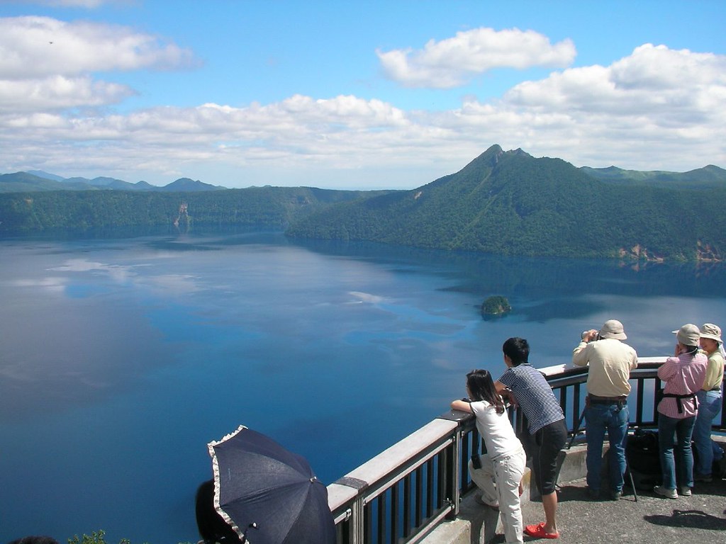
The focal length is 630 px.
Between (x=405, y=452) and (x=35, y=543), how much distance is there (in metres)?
1.93

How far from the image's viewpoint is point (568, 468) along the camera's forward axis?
514cm

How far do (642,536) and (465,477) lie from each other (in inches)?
50.3

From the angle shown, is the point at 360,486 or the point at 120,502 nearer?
the point at 360,486

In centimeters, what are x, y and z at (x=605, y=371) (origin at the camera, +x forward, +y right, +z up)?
(459, 176, -73)

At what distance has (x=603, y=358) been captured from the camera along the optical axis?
461cm

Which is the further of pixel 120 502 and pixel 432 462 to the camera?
pixel 120 502

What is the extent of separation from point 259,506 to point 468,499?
89.5 inches

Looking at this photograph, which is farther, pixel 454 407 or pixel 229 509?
pixel 454 407

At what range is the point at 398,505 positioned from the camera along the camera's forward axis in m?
3.49

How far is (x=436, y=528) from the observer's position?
13.1ft

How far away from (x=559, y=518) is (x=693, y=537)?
0.89 metres

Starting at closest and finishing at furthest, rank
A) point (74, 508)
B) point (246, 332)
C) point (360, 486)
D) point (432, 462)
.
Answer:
point (360, 486), point (432, 462), point (74, 508), point (246, 332)

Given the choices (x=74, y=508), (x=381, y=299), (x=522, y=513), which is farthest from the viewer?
(x=381, y=299)

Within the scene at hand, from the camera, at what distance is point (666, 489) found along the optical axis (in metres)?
4.90

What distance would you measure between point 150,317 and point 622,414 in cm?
6413

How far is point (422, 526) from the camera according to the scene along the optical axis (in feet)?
12.7

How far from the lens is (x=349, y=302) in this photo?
73.9 m

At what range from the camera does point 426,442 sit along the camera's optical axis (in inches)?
143

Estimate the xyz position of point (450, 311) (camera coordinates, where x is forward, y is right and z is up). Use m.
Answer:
(68.38, 9.50, -4.27)

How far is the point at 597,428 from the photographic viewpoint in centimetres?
480

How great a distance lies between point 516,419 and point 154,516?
1054 inches

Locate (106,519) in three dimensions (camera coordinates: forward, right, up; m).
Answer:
(27.19, -11.06, -10.69)
